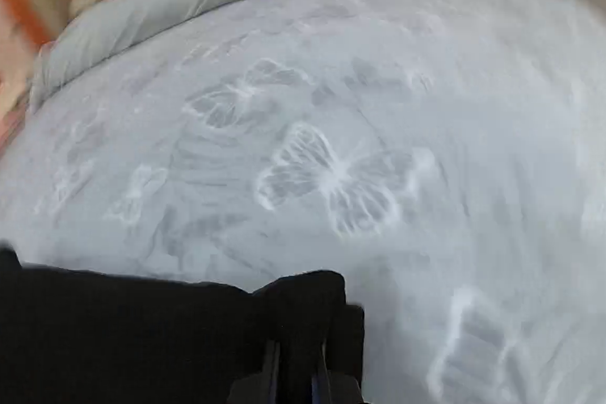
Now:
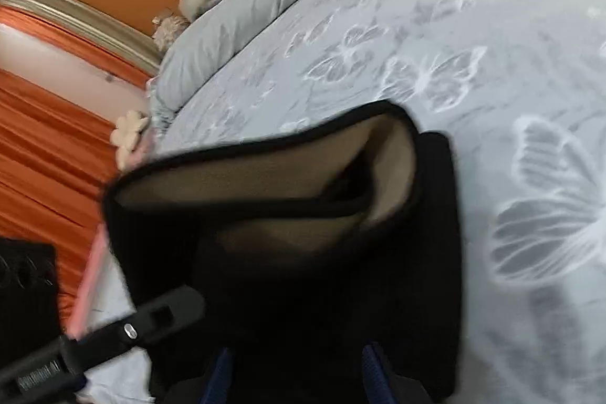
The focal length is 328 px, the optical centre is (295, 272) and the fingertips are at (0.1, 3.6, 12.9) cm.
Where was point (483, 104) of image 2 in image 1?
[415, 248]
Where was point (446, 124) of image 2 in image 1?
[355, 265]
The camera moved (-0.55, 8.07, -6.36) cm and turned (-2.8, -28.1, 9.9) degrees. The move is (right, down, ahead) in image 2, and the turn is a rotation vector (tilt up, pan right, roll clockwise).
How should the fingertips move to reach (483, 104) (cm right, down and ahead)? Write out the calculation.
Match in image 1: (415, 248)
Lens distortion: too large to triangulate
Depth ≈ 17.6 cm
Right of the camera ≈ 12.9 cm
Down from the camera ≈ -11.5 cm
Offset = (right, down, depth) − fingertips = (12.9, -11.5, 17.6) − (0.1, 3.6, 12.9) = (12.8, -15.1, 4.7) cm
Is that point where the fingertips would close? no
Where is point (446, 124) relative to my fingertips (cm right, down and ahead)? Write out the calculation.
Match in image 1: (355, 265)
Lens distortion: too large to triangulate
Depth ≈ 19.6 cm
Right of the camera ≈ 10.6 cm
Down from the camera ≈ -10.4 cm
Offset = (right, down, depth) − fingertips = (10.6, -10.4, 19.6) − (0.1, 3.6, 12.9) = (10.5, -14.0, 6.7) cm
Is that point where the fingertips would close? no
